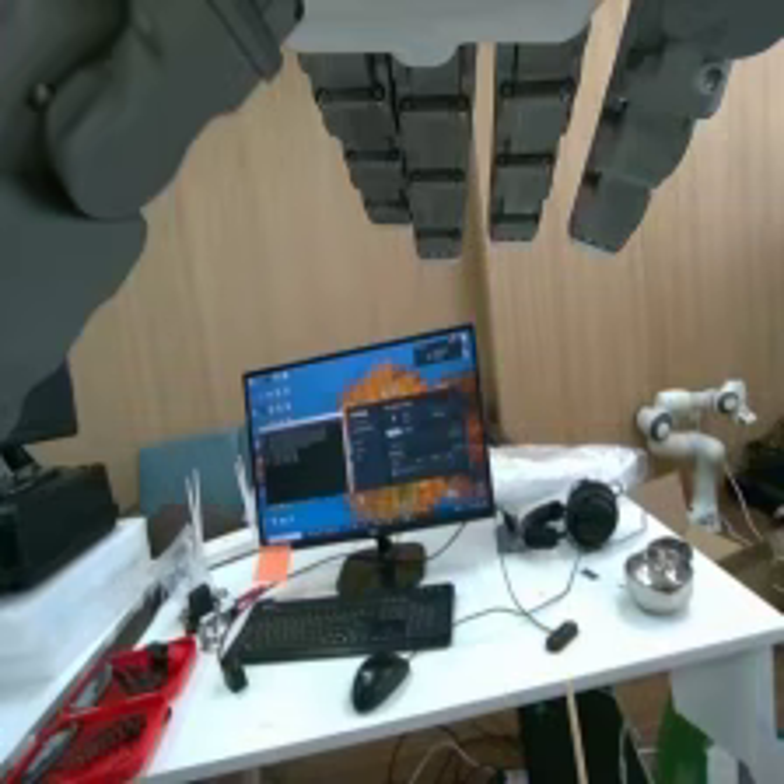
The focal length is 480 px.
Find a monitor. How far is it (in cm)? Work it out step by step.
Pixel: (376, 442)
Edge pixels: (253, 473), (483, 448)
Size in the image = √((483 − 253)² + (473 − 448)²) = 231 px
Actual size ≈ 52.9 cm
Distance = focal length × actual size ÷ size in the image = 480 × 52.9 ÷ 231 = 109.9 cm
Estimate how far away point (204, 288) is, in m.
2.69
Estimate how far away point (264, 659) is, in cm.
90.2
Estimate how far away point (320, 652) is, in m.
0.88
